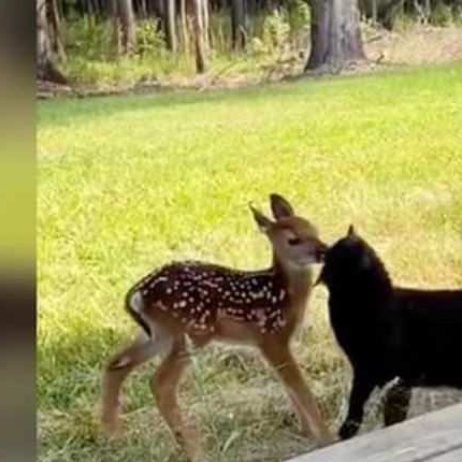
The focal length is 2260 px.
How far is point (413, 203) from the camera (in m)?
4.56
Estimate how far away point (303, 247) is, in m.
4.38
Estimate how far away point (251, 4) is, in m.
4.30
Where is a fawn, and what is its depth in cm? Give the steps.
Position in the image: (224, 318)
Edges: (102, 412), (325, 244)
Apparent size = √((325 - 102)² + (412 - 244)²) = 279 px
True size ≈ 53.0 cm
Depth = focal length × true size / apparent size = 2260 × 53.0 / 279 = 429.3 cm
